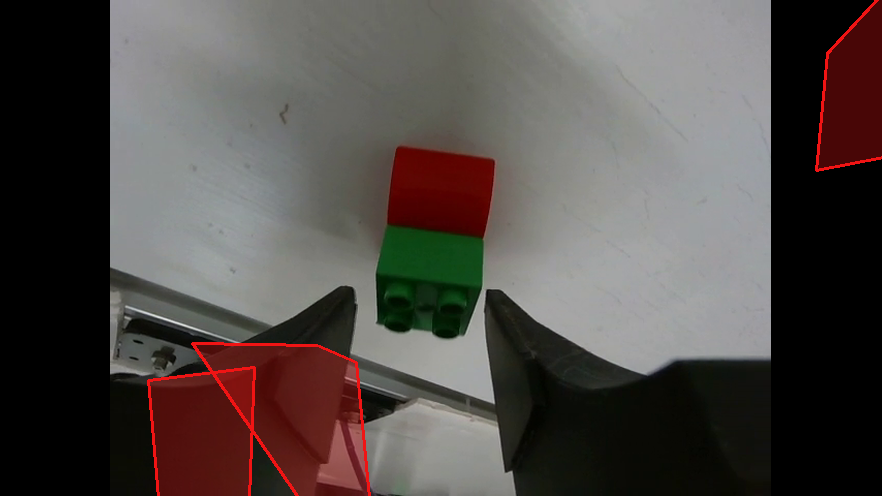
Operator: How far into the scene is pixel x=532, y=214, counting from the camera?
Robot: 14.8 cm
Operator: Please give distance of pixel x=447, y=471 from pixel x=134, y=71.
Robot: 57.0 cm
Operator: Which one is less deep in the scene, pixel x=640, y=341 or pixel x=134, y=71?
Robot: pixel x=134, y=71
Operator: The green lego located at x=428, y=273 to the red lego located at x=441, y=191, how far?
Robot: 2.5 cm
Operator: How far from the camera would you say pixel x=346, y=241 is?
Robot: 17.2 cm
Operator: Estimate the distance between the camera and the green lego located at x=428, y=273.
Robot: 11.9 cm
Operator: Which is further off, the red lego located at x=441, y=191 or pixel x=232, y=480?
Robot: the red lego located at x=441, y=191
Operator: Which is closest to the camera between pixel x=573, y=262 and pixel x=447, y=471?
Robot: pixel x=573, y=262
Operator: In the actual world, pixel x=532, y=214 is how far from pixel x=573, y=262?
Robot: 3.4 cm
